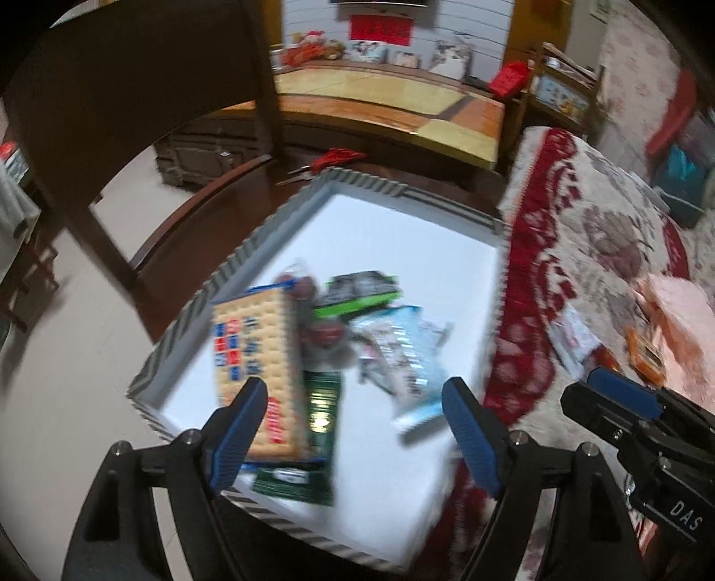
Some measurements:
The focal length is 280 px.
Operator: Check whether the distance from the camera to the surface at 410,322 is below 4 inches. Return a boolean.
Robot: False
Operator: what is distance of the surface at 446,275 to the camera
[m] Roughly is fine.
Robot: I'd say 0.26 meters.
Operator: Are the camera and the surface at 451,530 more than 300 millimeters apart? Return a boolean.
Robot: False
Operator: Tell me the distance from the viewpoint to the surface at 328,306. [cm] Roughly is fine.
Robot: About 20 centimeters from the camera.
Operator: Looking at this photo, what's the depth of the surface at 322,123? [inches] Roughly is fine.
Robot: It's 20 inches away.
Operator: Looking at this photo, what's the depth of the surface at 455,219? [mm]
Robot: Its depth is about 285 millimeters.
